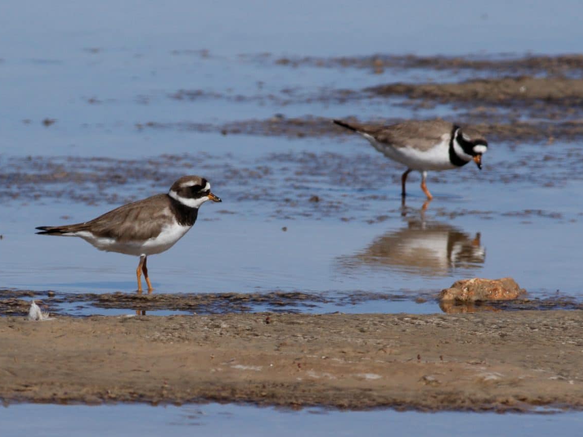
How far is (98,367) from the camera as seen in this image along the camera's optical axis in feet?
47.5

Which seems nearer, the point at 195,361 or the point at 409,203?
the point at 195,361

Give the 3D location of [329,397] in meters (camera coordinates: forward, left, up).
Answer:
(13.68, -0.21, -0.99)

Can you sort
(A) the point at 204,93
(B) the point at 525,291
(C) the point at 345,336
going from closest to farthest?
(C) the point at 345,336 → (B) the point at 525,291 → (A) the point at 204,93

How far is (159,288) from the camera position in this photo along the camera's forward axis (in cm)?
1981

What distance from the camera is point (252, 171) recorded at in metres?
29.8

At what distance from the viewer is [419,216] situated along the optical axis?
87.2ft

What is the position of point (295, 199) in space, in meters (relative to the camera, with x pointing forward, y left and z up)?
(27.20, -0.05, 0.21)

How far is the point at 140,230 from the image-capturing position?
19.7m

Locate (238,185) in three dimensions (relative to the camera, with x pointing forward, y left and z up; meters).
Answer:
(28.31, 0.61, 0.37)

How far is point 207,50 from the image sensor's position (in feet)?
169

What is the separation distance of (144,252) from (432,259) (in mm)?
3518

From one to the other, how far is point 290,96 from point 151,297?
22.7m

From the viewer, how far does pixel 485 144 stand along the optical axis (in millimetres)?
29066

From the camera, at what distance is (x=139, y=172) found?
29.4 metres

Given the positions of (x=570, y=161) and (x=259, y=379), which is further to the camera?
(x=570, y=161)

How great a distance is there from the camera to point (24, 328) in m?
15.9

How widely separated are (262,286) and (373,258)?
2543 mm

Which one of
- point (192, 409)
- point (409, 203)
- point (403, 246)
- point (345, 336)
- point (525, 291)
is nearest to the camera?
point (192, 409)

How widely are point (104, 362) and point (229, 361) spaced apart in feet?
2.43

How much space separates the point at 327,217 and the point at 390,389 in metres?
11.8

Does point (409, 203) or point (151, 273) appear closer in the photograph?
point (151, 273)

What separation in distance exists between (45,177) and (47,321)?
12.6m
